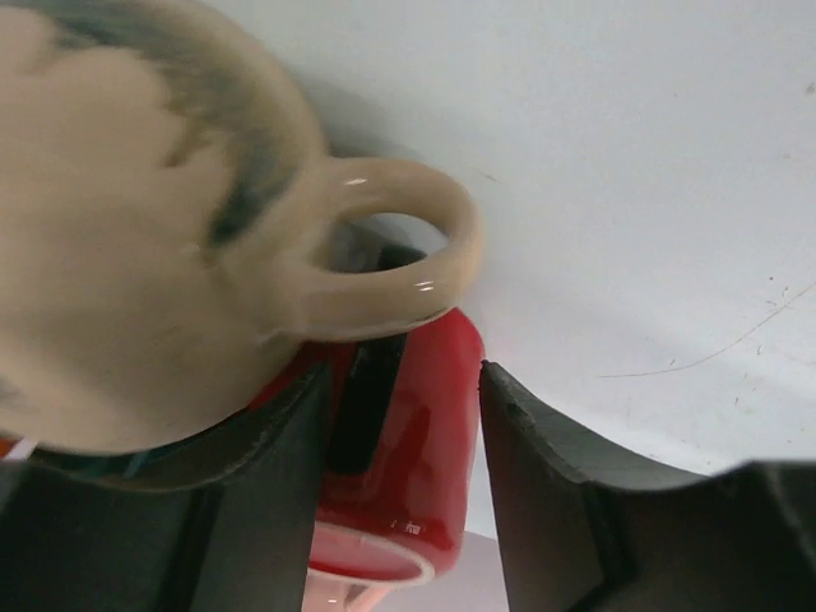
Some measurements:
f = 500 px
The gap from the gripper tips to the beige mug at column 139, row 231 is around 3.4 inches.
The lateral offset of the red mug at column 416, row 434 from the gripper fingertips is 0.1 inches to the right.
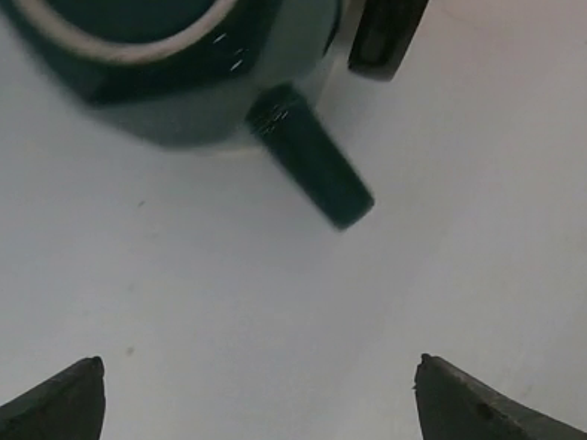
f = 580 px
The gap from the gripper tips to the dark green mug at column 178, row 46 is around 3.1 inches.
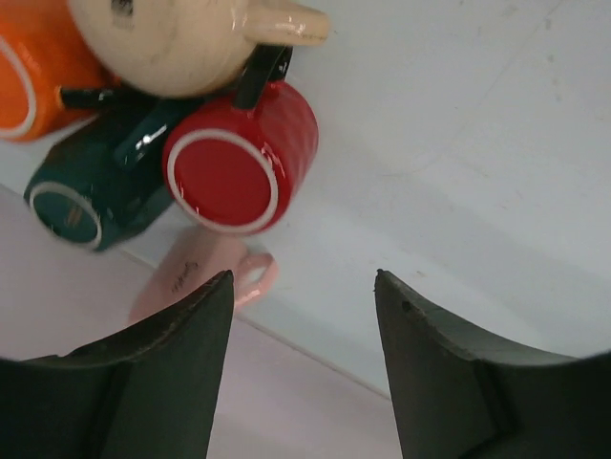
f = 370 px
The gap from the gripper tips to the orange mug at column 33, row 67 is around 7.6 inches.
